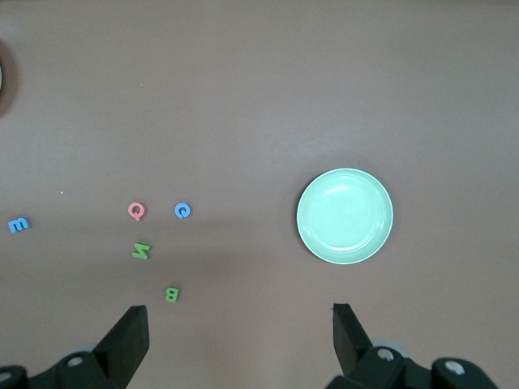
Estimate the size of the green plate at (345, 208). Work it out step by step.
Physical size ~ 19.6 cm
Edges: (345, 168), (345, 263)
Apparent size = 263 - 168 = 95 px
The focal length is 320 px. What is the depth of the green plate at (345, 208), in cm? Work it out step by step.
Depth = focal length * physical size / apparent size = 320 * 19.6 / 95 = 66.0 cm
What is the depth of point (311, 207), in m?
0.66
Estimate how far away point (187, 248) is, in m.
0.67
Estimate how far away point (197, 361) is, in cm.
68.4
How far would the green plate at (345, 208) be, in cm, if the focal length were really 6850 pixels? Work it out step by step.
Depth = focal length * physical size / apparent size = 6850 * 19.6 / 95 = 1413.3 cm
